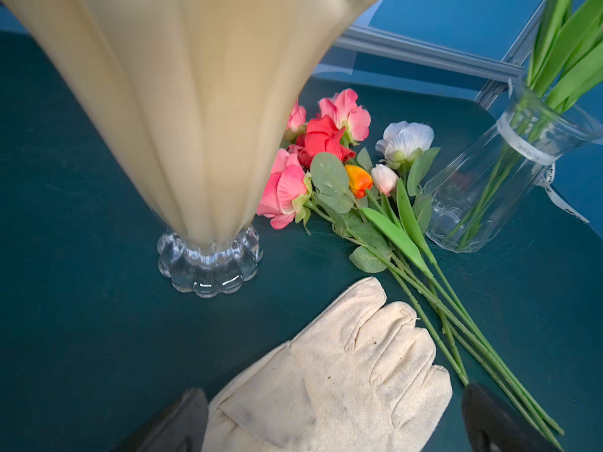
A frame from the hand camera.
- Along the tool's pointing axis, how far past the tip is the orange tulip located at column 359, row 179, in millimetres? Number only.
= 247
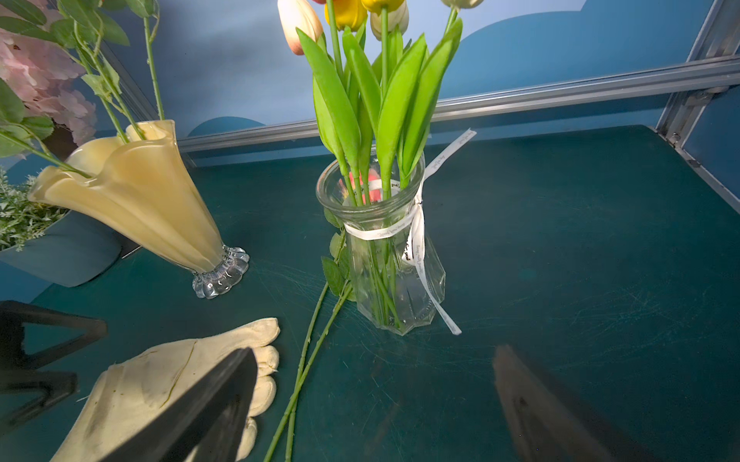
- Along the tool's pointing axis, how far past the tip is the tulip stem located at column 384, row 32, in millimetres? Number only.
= 162
